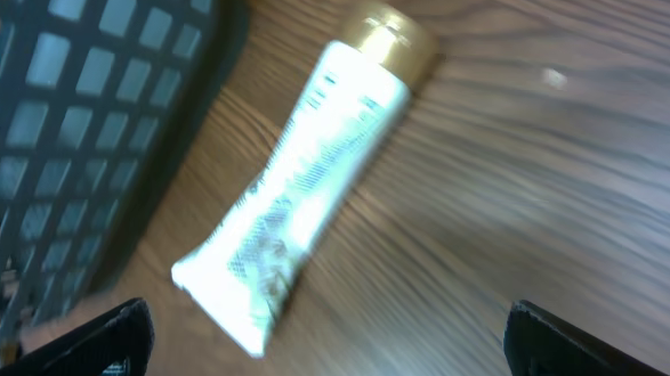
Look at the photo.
Input: what is distance of the point at (336, 64) to the camera
Use inches.
Output: 7.0 inches
Input: Determine whether the point at (551, 196) is located at a distance greater than 10 inches from the camera. (Y/N)
Output: N
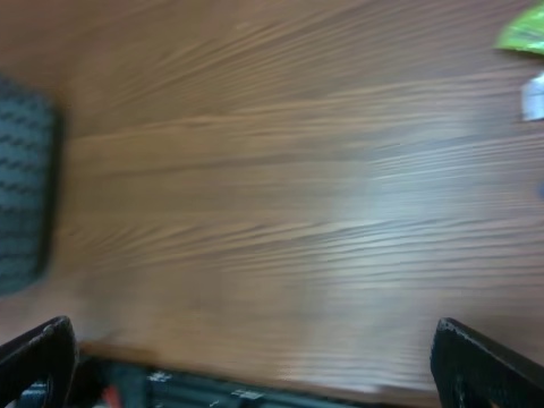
Input: what is distance of the point at (435, 52) to the camera
Use inches.
Output: 17.0 inches
Input: Determine whether the point at (443, 137) is located at a distance greater than 30 inches from the camera. (Y/N)
Output: N
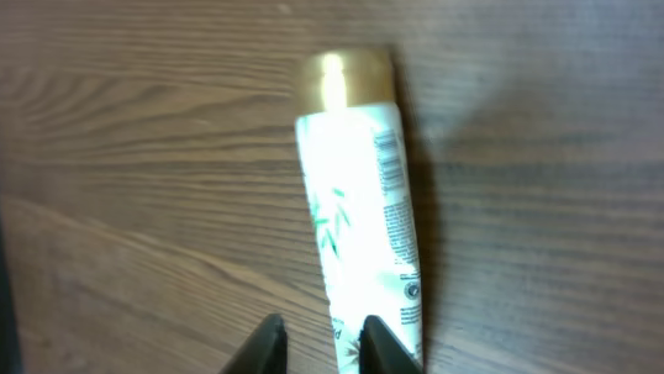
Input: what is distance of the point at (90, 179) to the camera
Use inches.
Output: 12.8 inches
Input: Determine whether the point at (11, 111) is located at a distance greater than 20 inches from the camera. (Y/N)
Output: N
